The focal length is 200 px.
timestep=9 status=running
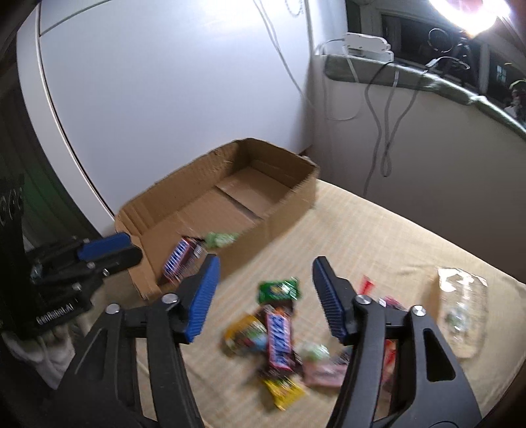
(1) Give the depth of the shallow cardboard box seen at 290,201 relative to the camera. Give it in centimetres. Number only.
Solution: 22.3
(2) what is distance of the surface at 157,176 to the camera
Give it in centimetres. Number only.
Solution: 32.5
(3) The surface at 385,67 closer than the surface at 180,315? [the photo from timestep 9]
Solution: No
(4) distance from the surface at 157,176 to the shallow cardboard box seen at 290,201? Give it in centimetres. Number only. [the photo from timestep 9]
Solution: 24.7
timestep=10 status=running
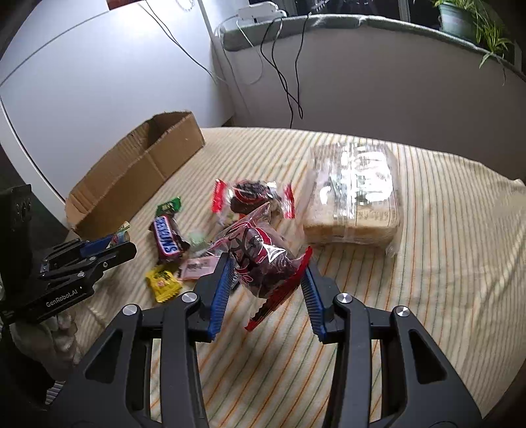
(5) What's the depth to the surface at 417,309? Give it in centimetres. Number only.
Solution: 10.9
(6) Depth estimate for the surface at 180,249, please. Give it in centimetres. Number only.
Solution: 18.7
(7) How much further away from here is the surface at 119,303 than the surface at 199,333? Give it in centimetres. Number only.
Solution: 10.3
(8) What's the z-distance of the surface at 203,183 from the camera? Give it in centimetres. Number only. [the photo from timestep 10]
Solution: 26.1
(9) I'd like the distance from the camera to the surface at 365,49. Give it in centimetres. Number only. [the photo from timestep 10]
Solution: 33.9
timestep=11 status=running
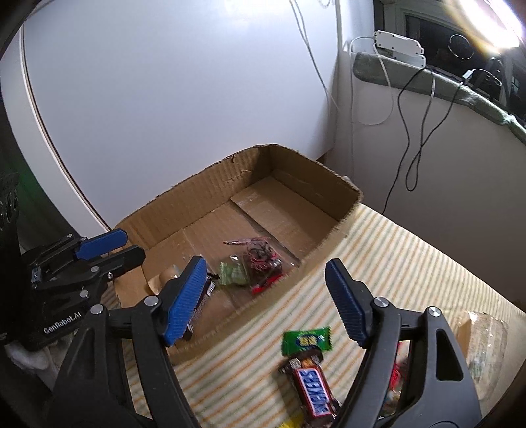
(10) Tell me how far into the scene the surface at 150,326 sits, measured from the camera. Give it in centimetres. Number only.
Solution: 5.5
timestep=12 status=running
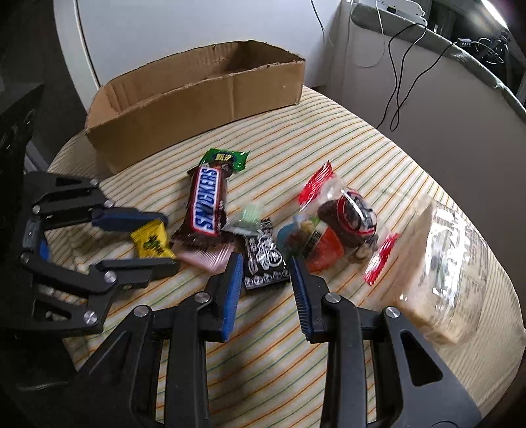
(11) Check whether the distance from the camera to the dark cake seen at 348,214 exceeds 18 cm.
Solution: No
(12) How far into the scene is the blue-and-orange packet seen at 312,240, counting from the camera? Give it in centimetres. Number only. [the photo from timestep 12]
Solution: 12.0
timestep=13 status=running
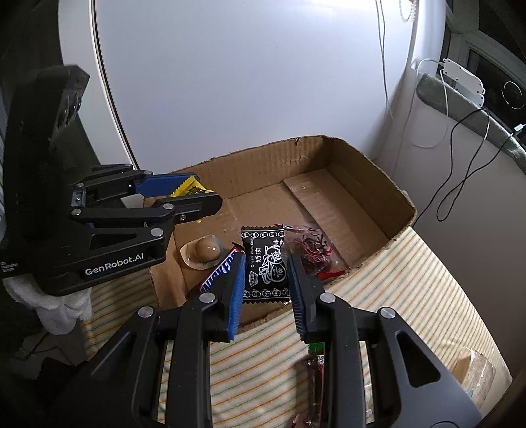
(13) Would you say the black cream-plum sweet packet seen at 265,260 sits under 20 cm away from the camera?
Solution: Yes
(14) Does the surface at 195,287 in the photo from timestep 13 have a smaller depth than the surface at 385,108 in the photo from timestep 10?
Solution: Yes
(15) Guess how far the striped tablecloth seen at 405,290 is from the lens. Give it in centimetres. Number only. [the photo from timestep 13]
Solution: 17.8
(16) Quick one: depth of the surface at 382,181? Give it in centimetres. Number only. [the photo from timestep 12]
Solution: 17.4
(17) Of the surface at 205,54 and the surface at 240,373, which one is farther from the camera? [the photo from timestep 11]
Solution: surface at 205,54
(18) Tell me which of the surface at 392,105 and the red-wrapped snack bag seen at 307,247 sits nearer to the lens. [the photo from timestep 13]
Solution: red-wrapped snack bag seen at 307,247
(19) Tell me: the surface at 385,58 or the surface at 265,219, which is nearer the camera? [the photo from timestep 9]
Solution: surface at 265,219
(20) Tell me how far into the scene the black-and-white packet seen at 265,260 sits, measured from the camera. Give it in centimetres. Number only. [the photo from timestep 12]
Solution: 12.1
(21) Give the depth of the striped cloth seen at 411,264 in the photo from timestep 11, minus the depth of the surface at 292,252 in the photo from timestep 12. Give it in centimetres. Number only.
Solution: 6.7
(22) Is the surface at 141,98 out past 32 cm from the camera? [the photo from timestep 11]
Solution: No
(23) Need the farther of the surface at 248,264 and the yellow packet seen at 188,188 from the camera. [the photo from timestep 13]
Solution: yellow packet seen at 188,188
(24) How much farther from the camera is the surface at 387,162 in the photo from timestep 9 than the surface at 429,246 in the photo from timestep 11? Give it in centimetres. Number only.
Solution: 30.3
